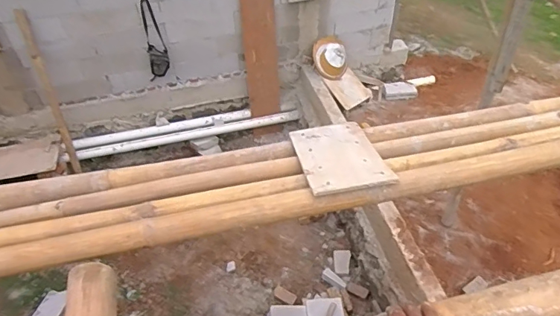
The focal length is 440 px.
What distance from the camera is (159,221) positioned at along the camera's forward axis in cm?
85.9

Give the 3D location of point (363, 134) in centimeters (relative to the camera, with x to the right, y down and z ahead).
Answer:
(20.1, -5.6, 105.0)

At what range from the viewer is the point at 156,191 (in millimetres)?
1018

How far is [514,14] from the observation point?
1971mm

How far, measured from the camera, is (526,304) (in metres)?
0.617

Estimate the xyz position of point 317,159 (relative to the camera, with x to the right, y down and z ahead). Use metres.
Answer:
(0.083, 0.002, 0.972)

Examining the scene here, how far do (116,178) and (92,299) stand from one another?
34.8 cm

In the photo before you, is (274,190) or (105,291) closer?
(105,291)

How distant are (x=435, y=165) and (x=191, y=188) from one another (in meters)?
0.551

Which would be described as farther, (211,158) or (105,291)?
(211,158)

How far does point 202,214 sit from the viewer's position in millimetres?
864

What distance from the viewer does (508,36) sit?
80.95 inches

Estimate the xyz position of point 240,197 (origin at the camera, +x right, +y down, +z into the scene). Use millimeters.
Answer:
(-81, 83, 910)

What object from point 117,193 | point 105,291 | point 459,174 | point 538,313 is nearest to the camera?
point 538,313

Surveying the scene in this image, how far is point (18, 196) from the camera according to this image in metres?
1.049

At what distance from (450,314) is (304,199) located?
1.149 ft

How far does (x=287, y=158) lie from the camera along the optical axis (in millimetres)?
1024

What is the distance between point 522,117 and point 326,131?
484mm

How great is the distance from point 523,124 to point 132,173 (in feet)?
3.087

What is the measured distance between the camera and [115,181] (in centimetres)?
102.9

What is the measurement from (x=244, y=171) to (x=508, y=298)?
2.007 ft

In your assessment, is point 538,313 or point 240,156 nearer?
point 538,313

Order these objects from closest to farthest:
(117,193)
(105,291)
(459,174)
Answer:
(105,291), (459,174), (117,193)
